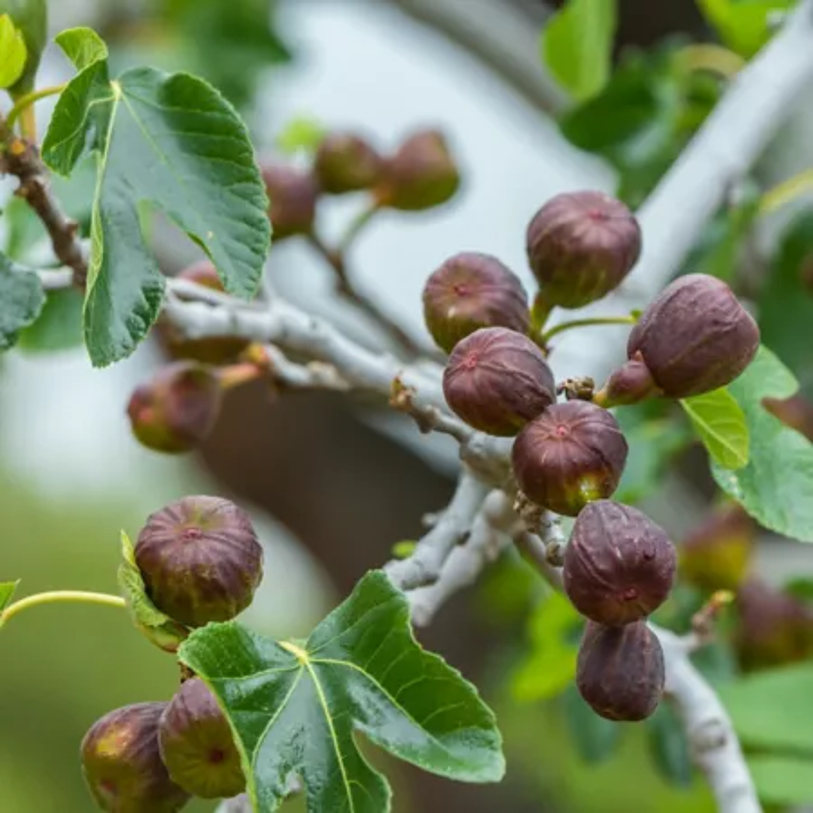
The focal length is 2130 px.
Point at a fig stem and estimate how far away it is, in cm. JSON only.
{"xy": [588, 324], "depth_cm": 76.6}
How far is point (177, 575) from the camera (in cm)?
65.1
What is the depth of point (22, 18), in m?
0.734
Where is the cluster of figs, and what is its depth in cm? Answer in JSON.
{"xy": [586, 423], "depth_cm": 64.7}
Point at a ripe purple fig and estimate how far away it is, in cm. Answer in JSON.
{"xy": [199, 560], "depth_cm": 64.8}
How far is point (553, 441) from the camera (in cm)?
64.2
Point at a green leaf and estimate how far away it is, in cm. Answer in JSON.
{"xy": [163, 174], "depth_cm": 70.8}
